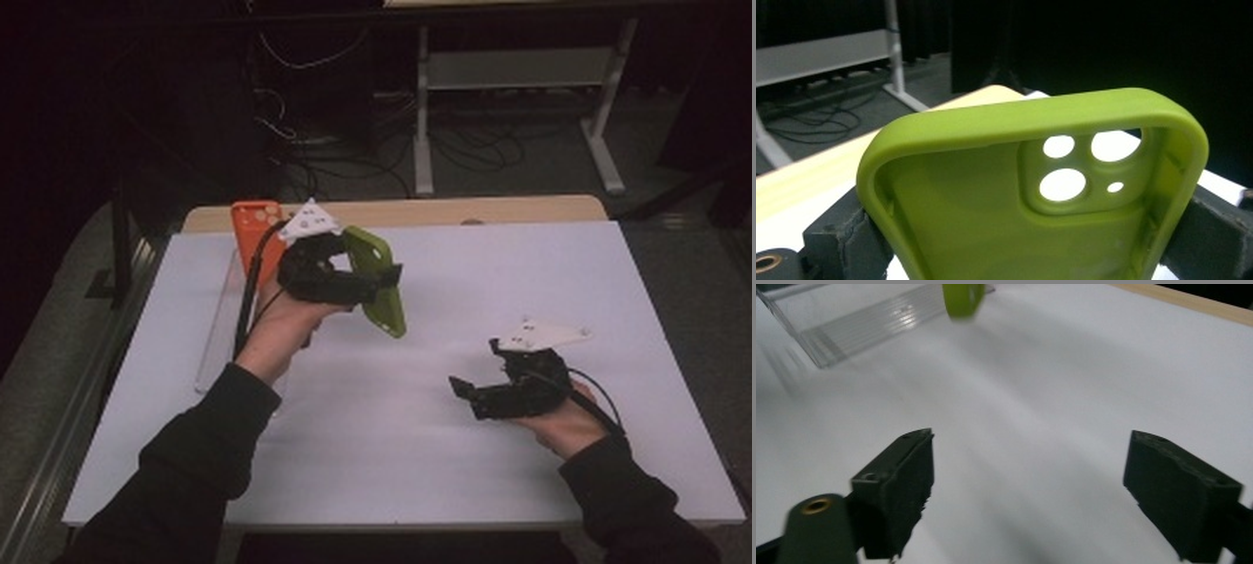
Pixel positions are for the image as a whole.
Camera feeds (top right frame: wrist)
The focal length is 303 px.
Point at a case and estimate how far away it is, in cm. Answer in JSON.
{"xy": [994, 230], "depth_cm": 8.5}
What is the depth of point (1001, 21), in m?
1.308
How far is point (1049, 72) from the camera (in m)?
1.197
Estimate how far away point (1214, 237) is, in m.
0.070
